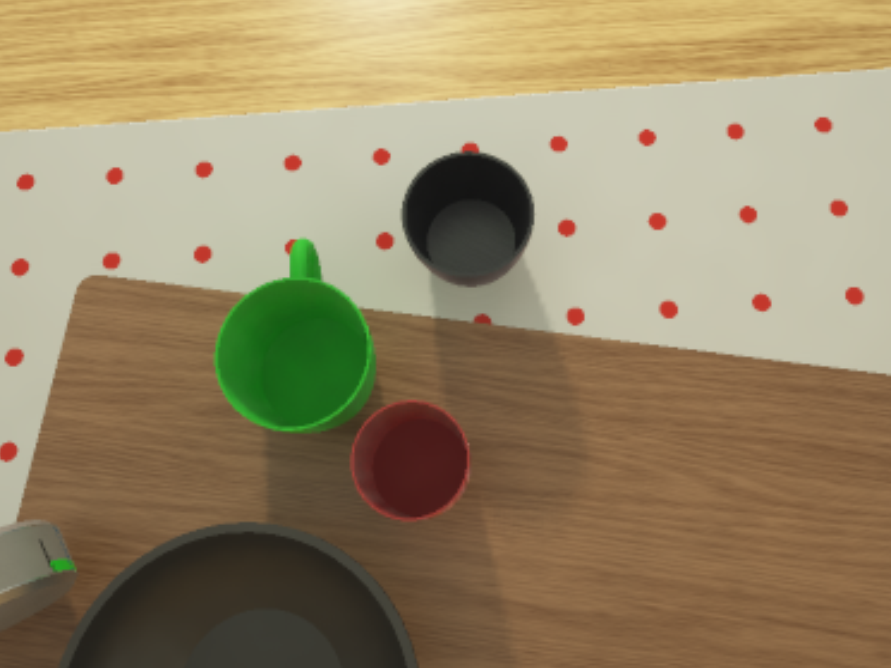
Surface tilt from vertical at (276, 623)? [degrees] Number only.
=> 89
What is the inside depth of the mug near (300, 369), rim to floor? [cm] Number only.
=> 6.1
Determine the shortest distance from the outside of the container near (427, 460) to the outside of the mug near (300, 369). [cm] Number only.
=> 1.1
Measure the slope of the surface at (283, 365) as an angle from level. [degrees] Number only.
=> 0
